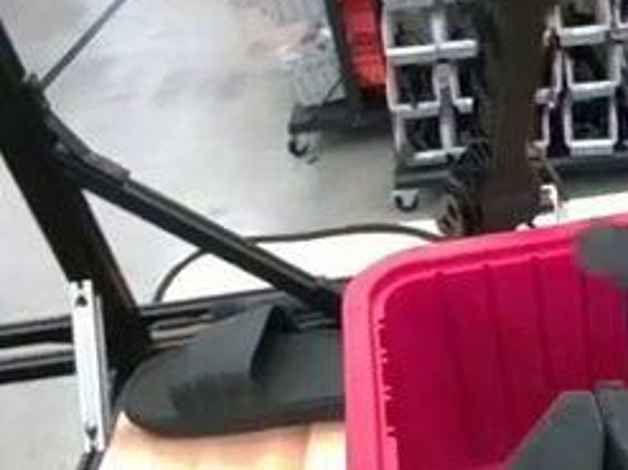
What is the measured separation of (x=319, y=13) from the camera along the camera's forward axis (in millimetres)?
2872

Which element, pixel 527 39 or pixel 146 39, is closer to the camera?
pixel 527 39

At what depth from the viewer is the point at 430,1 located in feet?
7.53

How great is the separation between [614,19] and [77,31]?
3.01 m

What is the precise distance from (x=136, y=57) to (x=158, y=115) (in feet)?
2.40

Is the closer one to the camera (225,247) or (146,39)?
(225,247)

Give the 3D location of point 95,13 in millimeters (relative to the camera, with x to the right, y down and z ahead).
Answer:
(-1076, -1128, 4676)

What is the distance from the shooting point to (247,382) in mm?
711

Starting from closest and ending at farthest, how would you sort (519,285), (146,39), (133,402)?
(519,285)
(133,402)
(146,39)

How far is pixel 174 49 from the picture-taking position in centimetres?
411.6

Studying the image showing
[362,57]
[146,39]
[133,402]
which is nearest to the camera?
[133,402]

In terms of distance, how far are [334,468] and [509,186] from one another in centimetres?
27.6

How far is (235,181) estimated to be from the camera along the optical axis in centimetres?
289.1

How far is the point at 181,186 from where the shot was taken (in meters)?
2.96

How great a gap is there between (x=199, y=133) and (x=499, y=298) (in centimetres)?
281.2

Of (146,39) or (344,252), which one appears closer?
(344,252)

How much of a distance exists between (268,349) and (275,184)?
2.08 meters

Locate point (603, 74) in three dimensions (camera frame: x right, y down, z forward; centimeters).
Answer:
(84.7, -47.7, 233.3)

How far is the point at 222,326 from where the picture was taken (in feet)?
2.57

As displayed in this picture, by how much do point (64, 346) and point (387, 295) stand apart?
478 millimetres

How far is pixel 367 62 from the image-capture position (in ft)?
9.38

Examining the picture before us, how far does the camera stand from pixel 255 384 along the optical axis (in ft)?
2.37

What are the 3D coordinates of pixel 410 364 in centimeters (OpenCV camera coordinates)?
(6.6, 8.9, 55.9)
